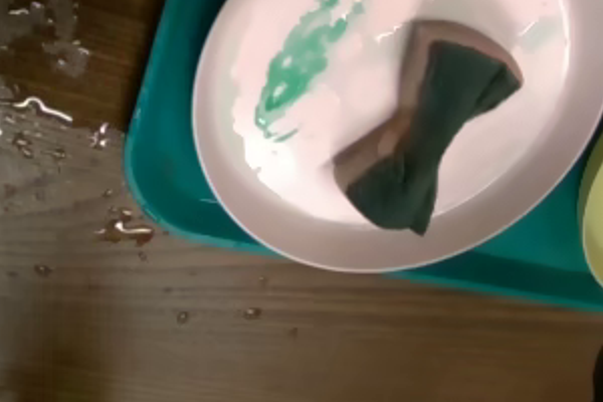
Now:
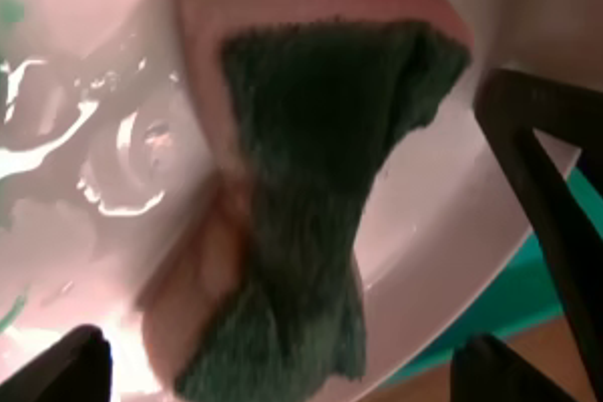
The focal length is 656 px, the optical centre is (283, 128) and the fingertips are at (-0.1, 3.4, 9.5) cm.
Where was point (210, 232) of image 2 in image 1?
[384, 132]
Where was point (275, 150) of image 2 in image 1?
[434, 94]
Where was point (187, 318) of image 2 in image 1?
[363, 164]
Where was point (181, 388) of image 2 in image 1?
[349, 192]
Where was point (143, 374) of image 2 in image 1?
[329, 191]
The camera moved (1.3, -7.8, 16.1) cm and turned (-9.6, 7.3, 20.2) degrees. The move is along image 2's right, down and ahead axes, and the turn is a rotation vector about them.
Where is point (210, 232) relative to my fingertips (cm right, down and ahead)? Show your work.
Match in image 1: (384, 132)
Lens distortion: small
Without the rotation = (384, 132) rotated by (9.6, -7.3, -20.2) degrees = (278, 3)
Disparity in y = 3 − 232 = -229 px
Pixels from centre = 3 − 128 = -125 px
Depth = (focal length × move down − pixels from centre × move ahead) ÷ disparity = (656 × (-7.8) − (-125) × 16.1) ÷ (-229) = (-5116.8 − (-2012.5)) ÷ (-229) = -3104.3 ÷ (-229) = 13.6 cm
Right of the camera = (x − centre x) × depth ÷ focal length = (210 − 283) × 13.6 ÷ 656 = -1.5 cm
Down from the camera = (y − centre y) × depth ÷ focal length = (232 − 128) × 13.6 ÷ 656 = 2.2 cm
From the fingertips = (right, down, depth) − fingertips = (-1.5, 2.2, 13.6) − (-0.1, 3.4, 9.5) = (-1.4, -1.2, 4.1) cm
Between the fingers? no
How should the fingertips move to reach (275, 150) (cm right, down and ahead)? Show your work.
Match in image 1: (434, 94)
Lens distortion: small
Without the rotation = (434, 94) rotated by (9.6, -7.3, -20.2) degrees = (312, -51)
Disparity in y = -51 − 150 = -201 px
Pixels from centre = -51 − 128 = -179 px
Depth = (focal length × move down − pixels from centre × move ahead) ÷ disparity = (656 × (-7.8) − (-179) × 16.1) ÷ (-201) = (-5116.8 − (-2881.9)) ÷ (-201) = -2234.9 ÷ (-201) = 11.1 cm
Right of the camera = (x − centre x) × depth ÷ focal length = (275 − 283) × 11.1 ÷ 656 = -0.1 cm
Down from the camera = (y − centre y) × depth ÷ focal length = (150 − 128) × 11.1 ÷ 656 = 0.4 cm
From the fingertips = (right, down, depth) − fingertips = (-0.1, 0.4, 11.1) − (-0.1, 3.4, 9.5) = (0.0, -3.0, 1.6) cm
Between the fingers? no
